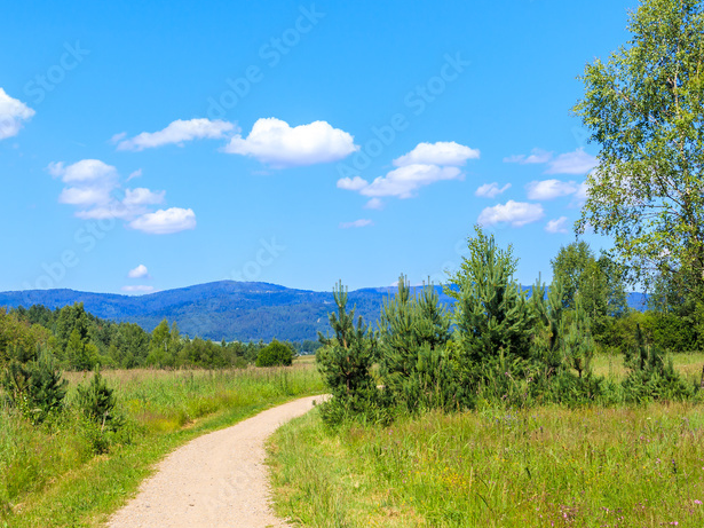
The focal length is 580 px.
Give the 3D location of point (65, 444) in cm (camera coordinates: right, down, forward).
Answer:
(-654, 415, 1272)

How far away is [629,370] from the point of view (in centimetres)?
1928

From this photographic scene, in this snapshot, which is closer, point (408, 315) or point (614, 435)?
point (614, 435)

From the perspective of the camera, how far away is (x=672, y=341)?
4381cm

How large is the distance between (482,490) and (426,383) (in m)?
6.33

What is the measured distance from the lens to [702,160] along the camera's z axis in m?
18.8

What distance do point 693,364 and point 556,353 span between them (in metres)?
23.3

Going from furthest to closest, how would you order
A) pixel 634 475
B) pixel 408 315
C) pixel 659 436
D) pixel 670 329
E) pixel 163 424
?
pixel 670 329 > pixel 163 424 > pixel 408 315 > pixel 659 436 > pixel 634 475

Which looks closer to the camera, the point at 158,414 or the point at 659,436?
the point at 659,436

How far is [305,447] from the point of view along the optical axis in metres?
13.8

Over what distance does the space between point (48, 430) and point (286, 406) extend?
44.2 feet

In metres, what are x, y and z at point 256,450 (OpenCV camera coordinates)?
(-2.42, 4.76, 14.36)

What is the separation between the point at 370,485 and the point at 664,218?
1452 centimetres

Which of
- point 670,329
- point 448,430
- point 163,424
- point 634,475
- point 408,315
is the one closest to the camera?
point 634,475

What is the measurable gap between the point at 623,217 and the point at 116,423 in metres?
17.3

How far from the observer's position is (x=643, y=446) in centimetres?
803

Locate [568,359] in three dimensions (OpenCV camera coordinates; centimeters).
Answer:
(568, 255, 1550)

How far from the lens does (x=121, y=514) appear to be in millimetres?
8798

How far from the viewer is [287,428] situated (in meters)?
17.0

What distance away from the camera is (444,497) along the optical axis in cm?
790

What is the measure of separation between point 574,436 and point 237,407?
1908 centimetres

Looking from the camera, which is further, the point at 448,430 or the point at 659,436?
the point at 448,430

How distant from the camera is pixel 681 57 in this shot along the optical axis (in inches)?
786
